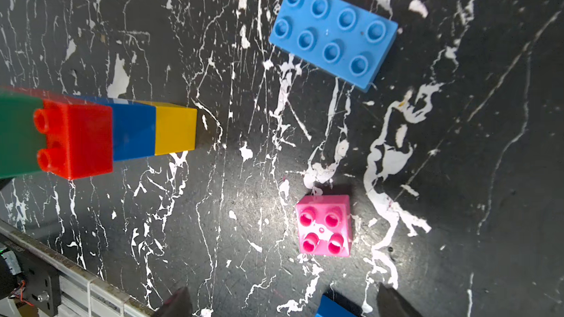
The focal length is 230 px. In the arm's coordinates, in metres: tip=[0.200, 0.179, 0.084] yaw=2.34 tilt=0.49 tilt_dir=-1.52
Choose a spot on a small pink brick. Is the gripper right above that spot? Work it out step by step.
Small pink brick: pixel (322, 212)
Going straight down, the gripper lands at: (321, 240)
Gap right in the picture: about 0.001 m
Gap up in the picture: about 0.017 m
Picture right, in the arm's axes = (cos(yaw), sin(yaw)) = (cos(2.34), sin(2.34)) = (-0.696, 0.718)
Picture up, in the arm's axes = (-sin(yaw), cos(yaw)) = (-0.718, -0.696)
Move = gap right * picture right + gap up * picture up = 0.001 * (-0.696, 0.718) + 0.017 * (-0.718, -0.696) = (-0.013, -0.011) m
Goal = tip + move = (0.200, 0.179) + (-0.013, -0.011) = (0.187, 0.168) m
Distance to move = sqrt((-0.013)^2 + (-0.011)^2) = 0.017 m
Lined up (within 0.02 m)? 0.017 < 0.02, so yes
